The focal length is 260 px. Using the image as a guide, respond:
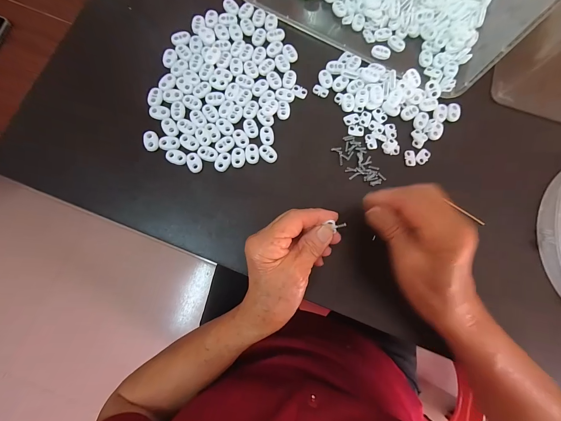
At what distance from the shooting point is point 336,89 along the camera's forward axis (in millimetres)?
316

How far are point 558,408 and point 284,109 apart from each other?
0.37 metres

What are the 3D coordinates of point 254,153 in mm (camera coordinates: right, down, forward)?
(-30, -64, 297)

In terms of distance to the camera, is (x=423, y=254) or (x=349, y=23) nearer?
(x=423, y=254)

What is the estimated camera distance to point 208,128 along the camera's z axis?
0.976ft

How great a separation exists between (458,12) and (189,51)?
0.32 metres

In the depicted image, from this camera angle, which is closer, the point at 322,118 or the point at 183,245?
the point at 183,245

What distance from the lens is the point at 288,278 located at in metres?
0.22

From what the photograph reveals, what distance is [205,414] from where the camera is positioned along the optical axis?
0.23m

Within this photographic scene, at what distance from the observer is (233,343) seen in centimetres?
24.4

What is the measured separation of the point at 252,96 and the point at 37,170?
10.69 inches

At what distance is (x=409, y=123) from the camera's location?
0.32 meters

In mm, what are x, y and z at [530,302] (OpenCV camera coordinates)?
(287, 105, 302)

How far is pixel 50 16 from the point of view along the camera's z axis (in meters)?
0.57

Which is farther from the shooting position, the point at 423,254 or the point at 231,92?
the point at 231,92

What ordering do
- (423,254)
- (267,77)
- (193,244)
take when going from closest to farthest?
(423,254) → (193,244) → (267,77)

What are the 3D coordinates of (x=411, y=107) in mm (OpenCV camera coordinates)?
(156, -123, 315)

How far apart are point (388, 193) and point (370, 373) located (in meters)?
0.23

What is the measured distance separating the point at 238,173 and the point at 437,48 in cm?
28.5

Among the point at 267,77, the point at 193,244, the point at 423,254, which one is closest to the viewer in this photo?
the point at 423,254

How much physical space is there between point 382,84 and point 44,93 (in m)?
0.39

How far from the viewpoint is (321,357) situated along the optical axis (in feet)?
1.02

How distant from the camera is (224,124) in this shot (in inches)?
11.81
